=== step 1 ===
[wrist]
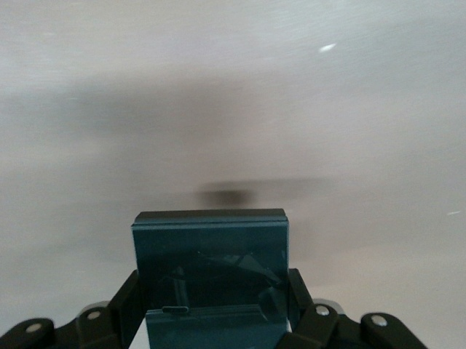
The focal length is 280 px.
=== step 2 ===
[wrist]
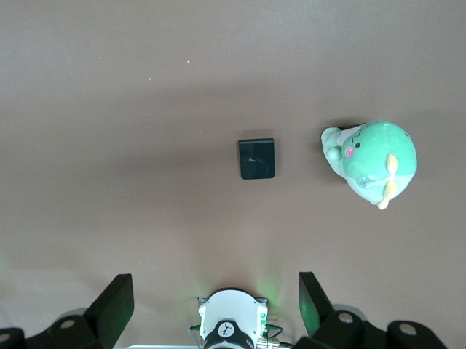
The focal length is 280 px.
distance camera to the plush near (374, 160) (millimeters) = 396
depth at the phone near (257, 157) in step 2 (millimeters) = 573
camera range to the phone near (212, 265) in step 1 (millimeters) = 128
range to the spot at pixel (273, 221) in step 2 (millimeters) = 651
